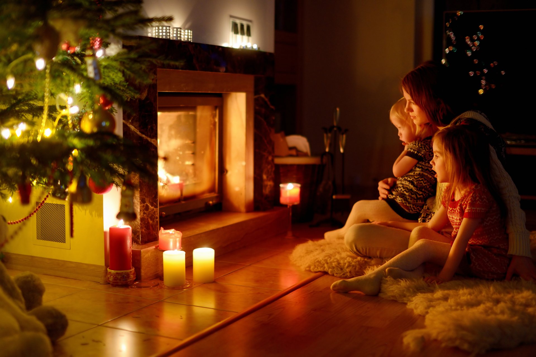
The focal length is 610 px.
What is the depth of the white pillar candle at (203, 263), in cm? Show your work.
Endpoints: (203, 247), (203, 283)
Real span ≈ 15.9 cm
Span in pixels = 283 − 247 = 36 px
Depth = focal length × real span ÷ span in pixels = 610 × 15.9 ÷ 36 = 269.4 cm
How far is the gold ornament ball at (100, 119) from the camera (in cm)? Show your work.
Endpoints: (80, 122), (115, 122)
Real span ≈ 11.7 cm
Span in pixels = 115 − 80 = 35 px
Depth = focal length × real span ÷ span in pixels = 610 × 11.7 ÷ 35 = 203.9 cm
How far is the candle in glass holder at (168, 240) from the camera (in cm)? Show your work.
Endpoints: (158, 238), (181, 238)
Real span ≈ 10.3 cm
Span in pixels = 181 − 158 = 23 px
Depth = focal length × real span ÷ span in pixels = 610 × 10.3 ÷ 23 = 273.2 cm
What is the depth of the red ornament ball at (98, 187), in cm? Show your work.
Endpoints: (88, 181), (112, 187)
Real span ≈ 9.0 cm
Span in pixels = √((112 − 88)² + (187 − 181)²) = 25 px
Depth = focal length × real span ÷ span in pixels = 610 × 9.0 ÷ 25 = 219.6 cm
